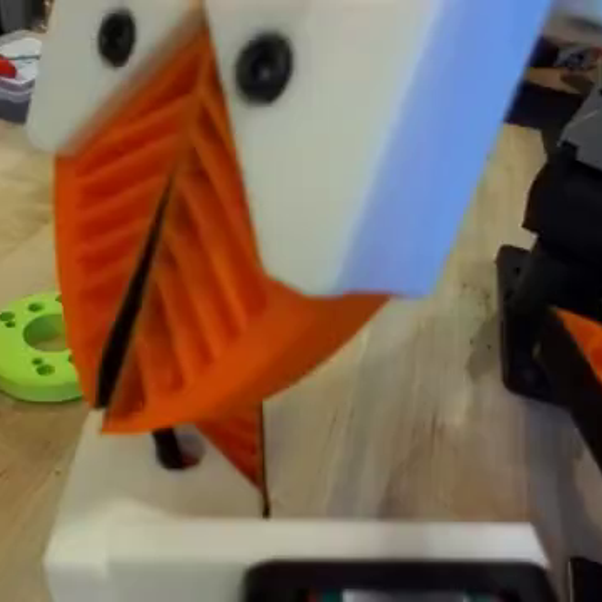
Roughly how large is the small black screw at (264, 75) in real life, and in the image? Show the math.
Physical size ≈ 1.1 cm
Endpoints: (264, 34), (264, 102)
Size in pixels = 102 - 34 = 68 px
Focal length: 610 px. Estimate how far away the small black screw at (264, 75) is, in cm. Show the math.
Depth = focal length × physical size / size in pixels = 610 × 1.1 / 68 = 9.9 cm
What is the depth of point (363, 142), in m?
0.088
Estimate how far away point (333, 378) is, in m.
0.409
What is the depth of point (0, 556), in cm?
28.5
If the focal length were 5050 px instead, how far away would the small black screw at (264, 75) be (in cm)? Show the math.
Depth = focal length × physical size / size in pixels = 5050 × 1.1 / 68 = 81.7 cm
